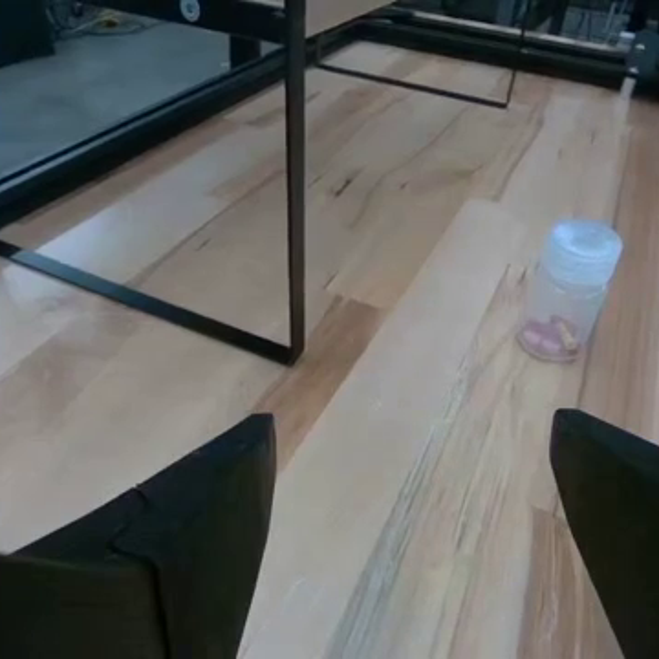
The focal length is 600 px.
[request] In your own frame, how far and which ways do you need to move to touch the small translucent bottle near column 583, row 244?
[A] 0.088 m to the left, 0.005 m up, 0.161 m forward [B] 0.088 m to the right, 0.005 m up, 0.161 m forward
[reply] B
